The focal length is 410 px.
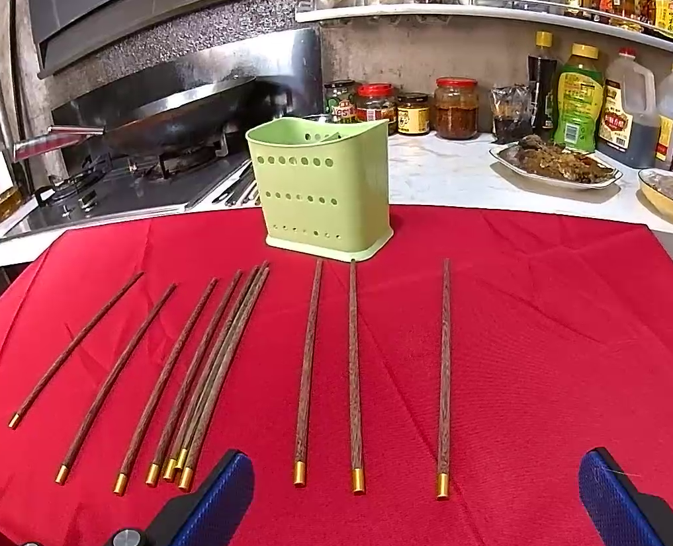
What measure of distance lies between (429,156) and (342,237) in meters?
0.371

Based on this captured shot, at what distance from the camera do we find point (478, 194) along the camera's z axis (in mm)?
550

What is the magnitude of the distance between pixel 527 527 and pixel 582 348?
16.5 cm

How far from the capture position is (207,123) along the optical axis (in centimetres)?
71.7

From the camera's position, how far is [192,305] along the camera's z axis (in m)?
0.403

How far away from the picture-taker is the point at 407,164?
26.59 inches

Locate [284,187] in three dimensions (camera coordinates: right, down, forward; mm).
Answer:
(-56, -90, 421)

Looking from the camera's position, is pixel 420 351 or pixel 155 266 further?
pixel 155 266

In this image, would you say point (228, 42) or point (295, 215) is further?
point (228, 42)

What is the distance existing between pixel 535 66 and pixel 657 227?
0.439 meters

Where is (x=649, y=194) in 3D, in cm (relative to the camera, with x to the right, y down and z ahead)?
(46.0, -14.4, 48.0)

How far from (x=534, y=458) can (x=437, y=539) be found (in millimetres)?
83

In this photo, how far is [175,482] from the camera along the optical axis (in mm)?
237

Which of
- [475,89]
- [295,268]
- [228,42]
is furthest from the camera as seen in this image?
[228,42]

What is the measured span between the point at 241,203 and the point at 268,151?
0.716 feet

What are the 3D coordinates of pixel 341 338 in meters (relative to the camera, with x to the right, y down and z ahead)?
(0.004, 0.054, 0.331)

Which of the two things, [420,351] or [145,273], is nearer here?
[420,351]

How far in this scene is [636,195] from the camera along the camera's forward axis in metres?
0.534

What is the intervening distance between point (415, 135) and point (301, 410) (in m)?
0.713

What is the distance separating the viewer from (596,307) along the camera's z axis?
320mm

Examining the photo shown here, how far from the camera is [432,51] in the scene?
0.773 metres

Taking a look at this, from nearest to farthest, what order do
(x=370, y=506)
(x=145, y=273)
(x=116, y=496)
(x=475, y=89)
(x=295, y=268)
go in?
(x=370, y=506) → (x=116, y=496) → (x=295, y=268) → (x=145, y=273) → (x=475, y=89)

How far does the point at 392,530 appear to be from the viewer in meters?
0.193
